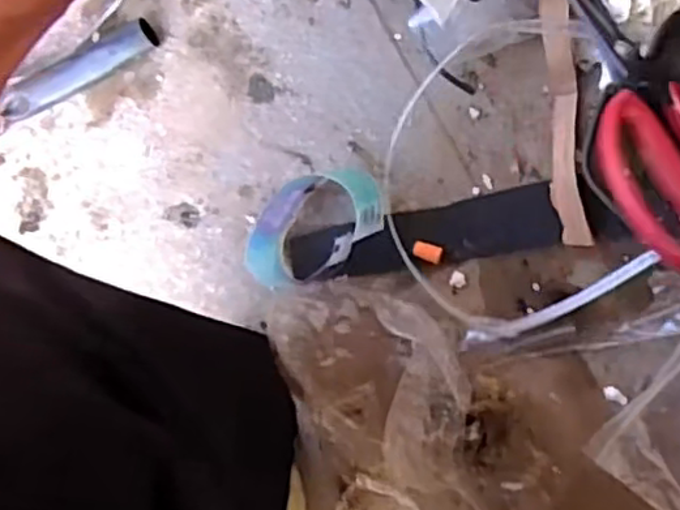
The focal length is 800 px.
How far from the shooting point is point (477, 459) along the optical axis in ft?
1.608

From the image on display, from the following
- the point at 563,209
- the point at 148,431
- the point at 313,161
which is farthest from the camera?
the point at 313,161

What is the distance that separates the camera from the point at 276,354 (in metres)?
0.524

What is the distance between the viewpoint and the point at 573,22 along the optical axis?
433 millimetres

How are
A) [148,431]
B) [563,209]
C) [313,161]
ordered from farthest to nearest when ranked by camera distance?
[313,161] > [563,209] > [148,431]

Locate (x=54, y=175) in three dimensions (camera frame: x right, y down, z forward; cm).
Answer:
(-18.9, -5.6, 57.2)

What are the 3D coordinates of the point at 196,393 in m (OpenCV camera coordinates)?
(-0.064, 0.062, 0.395)

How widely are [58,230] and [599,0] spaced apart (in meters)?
0.387

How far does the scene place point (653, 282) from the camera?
45.9 cm

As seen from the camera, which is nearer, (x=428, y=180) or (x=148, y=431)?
(x=148, y=431)

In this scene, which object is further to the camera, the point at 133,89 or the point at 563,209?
the point at 133,89

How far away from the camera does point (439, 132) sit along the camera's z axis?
1.612ft

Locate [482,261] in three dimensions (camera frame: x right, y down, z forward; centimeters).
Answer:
(9.0, 0.4, 50.0)

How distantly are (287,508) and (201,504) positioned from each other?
0.612ft

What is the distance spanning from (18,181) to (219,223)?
14.5 centimetres

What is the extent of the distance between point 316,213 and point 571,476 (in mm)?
231

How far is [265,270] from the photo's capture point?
20.24 inches

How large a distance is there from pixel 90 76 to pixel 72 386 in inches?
12.41

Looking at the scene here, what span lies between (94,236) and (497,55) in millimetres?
297

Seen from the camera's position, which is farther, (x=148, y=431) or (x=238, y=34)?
(x=238, y=34)

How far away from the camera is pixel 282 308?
0.516 m

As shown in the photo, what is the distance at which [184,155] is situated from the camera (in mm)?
541

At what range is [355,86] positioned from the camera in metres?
0.502
